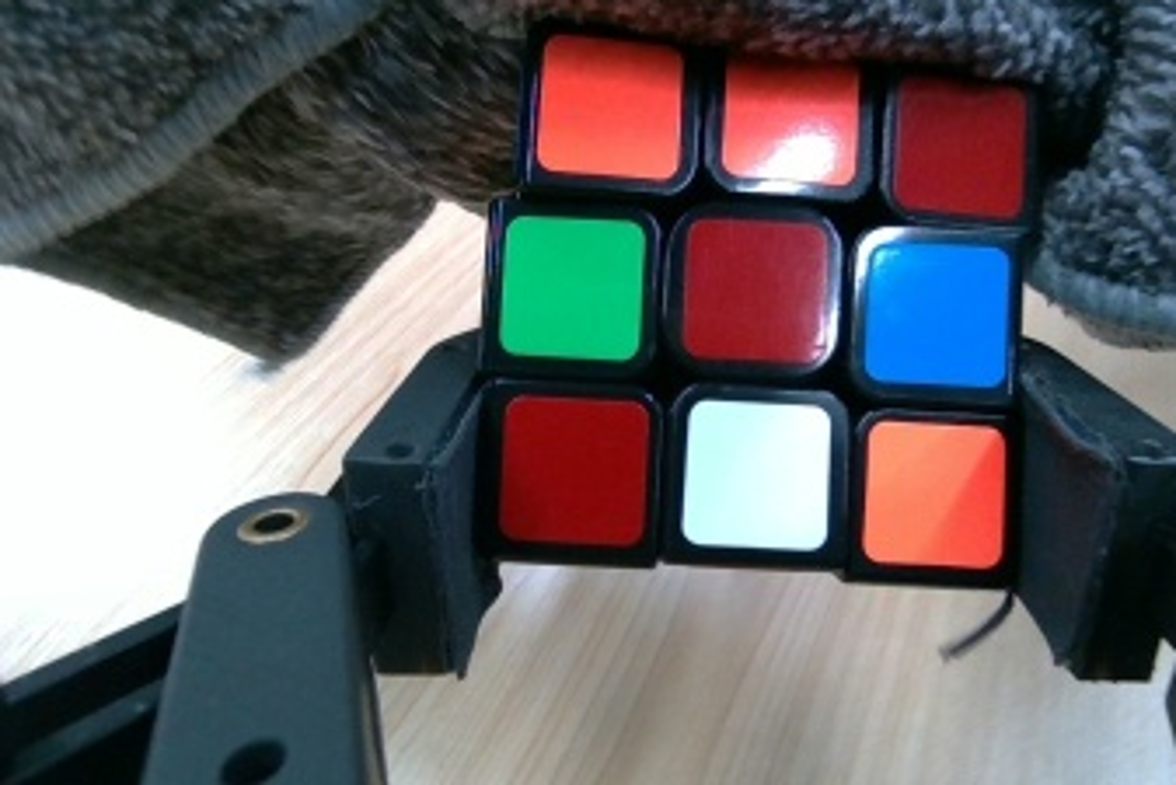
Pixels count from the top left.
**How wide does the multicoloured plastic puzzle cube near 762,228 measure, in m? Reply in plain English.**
Roughly 0.061 meters.

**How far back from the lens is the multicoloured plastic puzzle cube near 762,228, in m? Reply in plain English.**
Looks like 0.086 meters.

